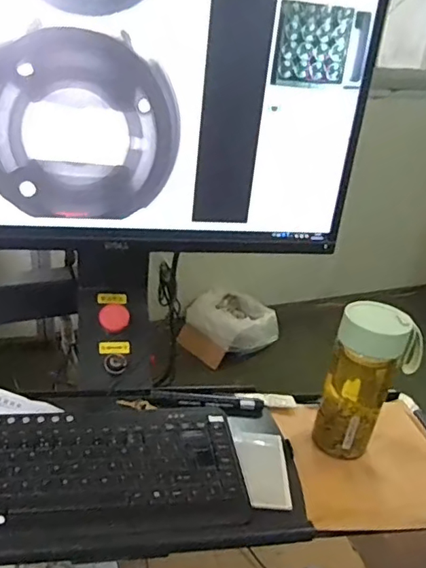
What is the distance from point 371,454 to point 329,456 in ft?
0.182

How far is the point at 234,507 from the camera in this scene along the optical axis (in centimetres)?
51.9

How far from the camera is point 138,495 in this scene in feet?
1.671

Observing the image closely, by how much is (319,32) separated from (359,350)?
0.338m

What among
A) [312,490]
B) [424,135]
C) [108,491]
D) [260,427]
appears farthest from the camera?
[424,135]

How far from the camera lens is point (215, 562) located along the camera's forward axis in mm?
667

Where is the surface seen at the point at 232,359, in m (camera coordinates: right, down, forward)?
(0.075, 0.306, 2.132)

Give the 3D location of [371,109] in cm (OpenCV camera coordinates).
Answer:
(65.6, -71.6, 232.4)

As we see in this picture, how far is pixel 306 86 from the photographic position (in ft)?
2.007

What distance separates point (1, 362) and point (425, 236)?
1916 millimetres

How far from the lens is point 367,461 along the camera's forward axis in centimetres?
62.7

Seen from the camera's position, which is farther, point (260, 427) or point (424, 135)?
point (424, 135)

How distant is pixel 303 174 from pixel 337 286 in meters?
1.900

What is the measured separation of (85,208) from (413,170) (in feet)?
7.024

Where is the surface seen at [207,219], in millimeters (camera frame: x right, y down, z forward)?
(-7, -75, 640)

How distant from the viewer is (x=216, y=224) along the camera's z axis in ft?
2.123

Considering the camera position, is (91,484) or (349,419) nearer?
(91,484)

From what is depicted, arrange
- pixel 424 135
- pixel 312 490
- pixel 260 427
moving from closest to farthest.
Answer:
pixel 312 490 → pixel 260 427 → pixel 424 135

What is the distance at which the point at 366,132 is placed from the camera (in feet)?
7.613

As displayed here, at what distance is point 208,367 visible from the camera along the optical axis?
2114 millimetres

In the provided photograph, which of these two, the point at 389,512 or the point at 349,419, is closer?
the point at 389,512

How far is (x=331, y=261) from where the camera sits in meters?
2.461

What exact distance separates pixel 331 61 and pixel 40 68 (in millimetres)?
304
